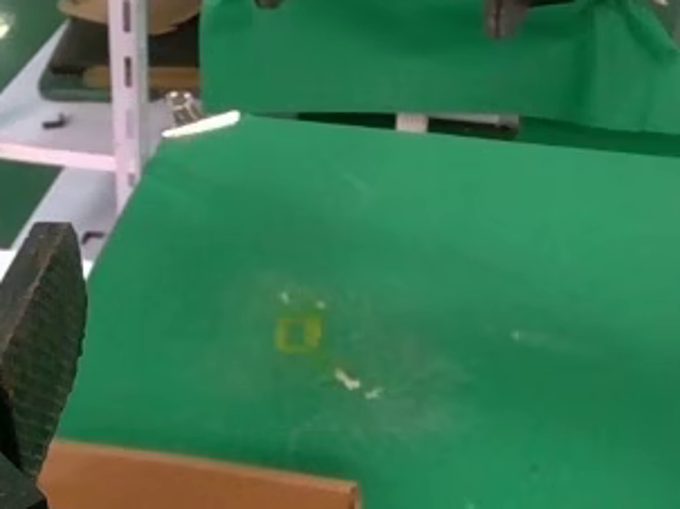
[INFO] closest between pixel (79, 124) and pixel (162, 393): pixel (162, 393)
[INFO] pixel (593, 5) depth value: 1334 millimetres
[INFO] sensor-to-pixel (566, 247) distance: 772 millimetres
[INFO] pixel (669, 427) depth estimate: 628 millimetres
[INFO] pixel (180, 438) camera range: 599 millimetres
